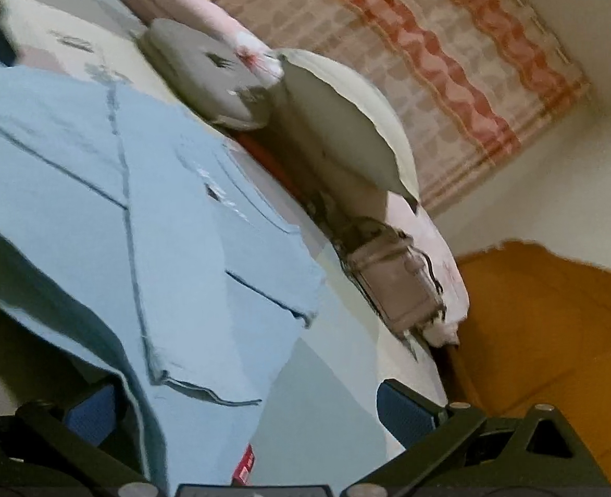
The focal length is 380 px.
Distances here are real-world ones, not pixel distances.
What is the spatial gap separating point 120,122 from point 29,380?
12.37 inches

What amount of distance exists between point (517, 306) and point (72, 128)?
3.980ft

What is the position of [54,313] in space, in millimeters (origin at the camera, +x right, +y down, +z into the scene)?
(-96, 23, 126)

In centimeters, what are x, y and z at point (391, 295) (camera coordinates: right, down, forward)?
(18.0, 9.3, 78.9)

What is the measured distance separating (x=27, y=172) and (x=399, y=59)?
2.603 m

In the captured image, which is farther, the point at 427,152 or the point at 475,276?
the point at 427,152

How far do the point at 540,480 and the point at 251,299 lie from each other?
303mm

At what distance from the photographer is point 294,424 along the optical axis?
0.878ft

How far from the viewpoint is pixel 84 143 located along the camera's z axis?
0.908 feet

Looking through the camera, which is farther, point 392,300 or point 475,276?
point 475,276

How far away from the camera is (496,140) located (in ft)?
7.749

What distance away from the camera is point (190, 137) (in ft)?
1.719

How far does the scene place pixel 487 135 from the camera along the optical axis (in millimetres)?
2367

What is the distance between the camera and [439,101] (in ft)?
7.804

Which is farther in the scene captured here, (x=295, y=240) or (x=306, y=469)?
(x=295, y=240)

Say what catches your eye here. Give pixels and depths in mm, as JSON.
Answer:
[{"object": "bed sheet", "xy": [334, 376], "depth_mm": 389}, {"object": "patterned curtain", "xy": [423, 47], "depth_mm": 2311}, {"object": "grey bag", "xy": [397, 277], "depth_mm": 796}, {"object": "grey pillow", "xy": [205, 73], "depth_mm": 676}, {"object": "orange wooden cabinet", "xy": [579, 350], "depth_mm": 730}]

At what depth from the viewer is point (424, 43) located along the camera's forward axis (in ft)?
7.558

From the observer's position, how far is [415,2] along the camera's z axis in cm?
224.0
